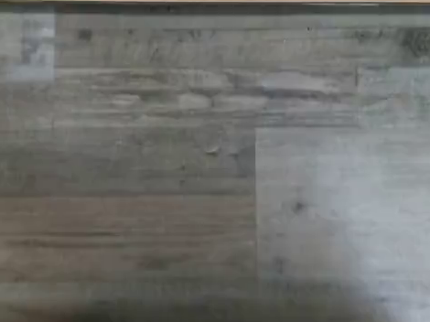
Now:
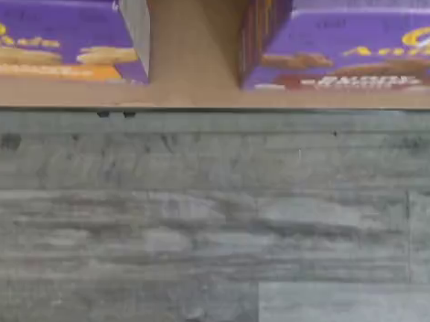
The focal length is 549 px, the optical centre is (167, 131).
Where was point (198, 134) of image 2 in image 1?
[214, 30]
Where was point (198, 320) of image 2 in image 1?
[214, 153]
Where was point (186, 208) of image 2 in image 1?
[206, 79]
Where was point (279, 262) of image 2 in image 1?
[270, 115]
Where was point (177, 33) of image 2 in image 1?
out of view
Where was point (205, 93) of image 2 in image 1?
out of view
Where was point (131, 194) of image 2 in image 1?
[169, 70]
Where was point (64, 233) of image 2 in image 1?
[123, 97]
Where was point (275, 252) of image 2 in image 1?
[267, 108]
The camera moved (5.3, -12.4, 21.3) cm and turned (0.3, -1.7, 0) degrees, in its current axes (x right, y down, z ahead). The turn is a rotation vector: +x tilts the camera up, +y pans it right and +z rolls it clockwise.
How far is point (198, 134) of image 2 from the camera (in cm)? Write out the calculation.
In image 1: (214, 30)
Lens distortion: small
Without the rotation = (214, 30) rotated by (-0.3, 1.7, 0) degrees = (230, 33)
Shift in y = 33 − 134 = -101 px
Pixels from centre = 33 − 131 = -98 px
Depth = (focal length × move down − pixels from centre × move ahead) / shift = (549 × (-12.4) − (-98) × 21.3) / (-101) = (-6807.6 − (-2087.4)) / (-101) = -4720.2 / (-101) = 46.7 cm
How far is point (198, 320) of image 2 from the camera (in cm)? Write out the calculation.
In image 1: (214, 153)
Lens distortion: small
Without the rotation = (214, 153) rotated by (-0.3, 1.7, 0) degrees = (230, 156)
Shift in y = 156 − 320 = -164 px
Pixels from centre = 156 − 131 = 25 px
Depth = (focal length × move down − pixels from centre × move ahead) / shift = (549 × (-12.4) − 25 × 21.3) / (-164) = (-6807.6 − 532.5) / (-164) = -7340.1 / (-164) = 44.8 cm
